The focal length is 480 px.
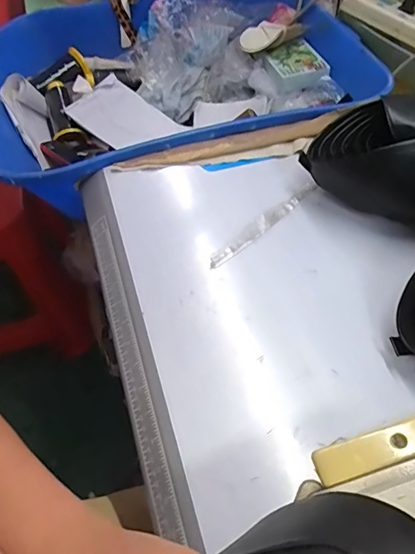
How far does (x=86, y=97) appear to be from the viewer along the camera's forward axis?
0.862m

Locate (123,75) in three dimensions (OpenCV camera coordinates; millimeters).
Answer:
(-164, -391, 918)

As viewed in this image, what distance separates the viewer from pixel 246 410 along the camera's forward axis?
438 millimetres

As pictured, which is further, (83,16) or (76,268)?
(76,268)

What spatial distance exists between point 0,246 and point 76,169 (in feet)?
1.572

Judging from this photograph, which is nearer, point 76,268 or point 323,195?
point 323,195

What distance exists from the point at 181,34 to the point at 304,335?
2.219 ft

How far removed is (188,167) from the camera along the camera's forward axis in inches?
24.19

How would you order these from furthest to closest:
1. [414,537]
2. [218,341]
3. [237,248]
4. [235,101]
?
[235,101], [237,248], [218,341], [414,537]

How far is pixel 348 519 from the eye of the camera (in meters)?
0.313

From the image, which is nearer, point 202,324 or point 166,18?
point 202,324

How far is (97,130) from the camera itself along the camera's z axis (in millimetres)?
848

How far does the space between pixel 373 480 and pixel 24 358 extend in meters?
1.023

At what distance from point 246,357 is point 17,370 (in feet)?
3.035

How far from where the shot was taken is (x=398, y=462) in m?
0.402

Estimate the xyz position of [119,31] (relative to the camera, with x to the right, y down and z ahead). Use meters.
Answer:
(-0.173, -0.478, 0.922)

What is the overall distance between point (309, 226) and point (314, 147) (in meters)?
0.092

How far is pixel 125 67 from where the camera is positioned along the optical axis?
2.976 feet

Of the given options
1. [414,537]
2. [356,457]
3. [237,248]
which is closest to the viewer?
[414,537]

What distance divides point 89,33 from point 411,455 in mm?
865

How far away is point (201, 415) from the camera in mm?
437

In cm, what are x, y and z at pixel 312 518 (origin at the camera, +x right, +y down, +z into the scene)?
(7.1, 16.2, 32.4)

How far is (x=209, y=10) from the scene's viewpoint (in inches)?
35.54
